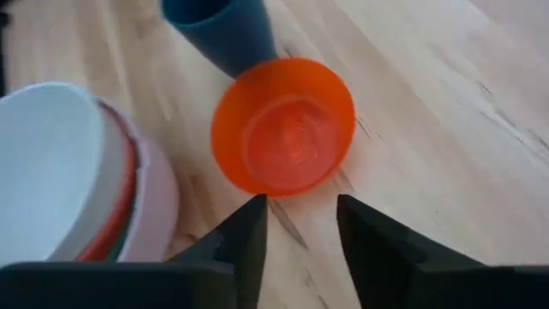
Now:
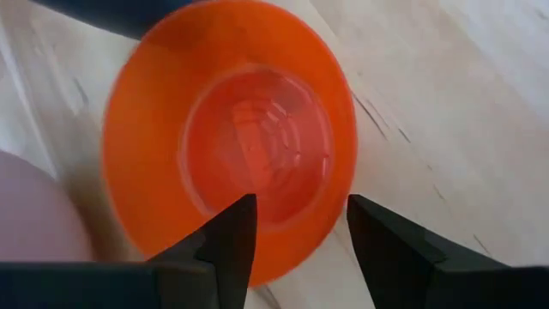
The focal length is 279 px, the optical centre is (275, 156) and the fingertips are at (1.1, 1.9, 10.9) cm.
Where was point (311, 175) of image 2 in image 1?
[323, 157]
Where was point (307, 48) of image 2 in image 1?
[330, 85]
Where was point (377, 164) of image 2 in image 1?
[363, 150]
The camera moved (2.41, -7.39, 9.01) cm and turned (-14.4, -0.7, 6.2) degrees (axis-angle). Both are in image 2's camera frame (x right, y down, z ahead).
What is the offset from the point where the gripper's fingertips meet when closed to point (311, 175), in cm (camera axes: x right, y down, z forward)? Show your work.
Match in image 1: (323, 157)
Lens distortion: small
Corrected for the turn = (323, 157) rotated by (14.4, 0.7, -6.2) degrees = (324, 80)
Shift in y = 80 - 175 = -95 px
Pixels from centre = 80 - 156 = -76 px
Depth = (focal length * move down - pixels from centre * move ahead) / shift = (279 * (-7.39) - (-76) * 9.01) / (-95) = (-2061.81 - (-684.76)) / (-95) = -1377.05 / (-95) = 14.5 cm
Right of the camera = (x - centre x) * depth / focal length = (311 - 275) * 14.5 / 279 = 1.9 cm
Down from the camera = (y - centre y) * depth / focal length = (175 - 156) * 14.5 / 279 = 1.0 cm
From the fingertips = (right, down, depth) - fingertips = (1.9, 1.0, 14.5) - (1.1, 1.9, 10.9) = (0.8, -0.9, 3.6) cm
Is that point where the fingertips would close? no
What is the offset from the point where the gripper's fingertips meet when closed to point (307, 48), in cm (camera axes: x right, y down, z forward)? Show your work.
Match in image 1: (330, 85)
Lens distortion: small
Corrected for the turn = (330, 85) rotated by (14.4, 0.7, -6.2) degrees = (327, -3)
Shift in y = -3 - 48 = -51 px
Pixels from centre = -3 - 156 = -159 px
Depth = (focal length * move down - pixels from centre * move ahead) / shift = (279 * (-7.39) - (-159) * 9.01) / (-51) = (-2061.81 - (-1432.59)) / (-51) = -629.22 / (-51) = 12.3 cm
Right of the camera = (x - centre x) * depth / focal length = (307 - 275) * 12.3 / 279 = 1.4 cm
Down from the camera = (y - centre y) * depth / focal length = (48 - 156) * 12.3 / 279 = -4.8 cm
From the fingertips = (right, down, depth) - fingertips = (1.4, -4.8, 12.3) - (1.1, 1.9, 10.9) = (0.3, -6.7, 1.4) cm
Is that point where the fingertips would close? no
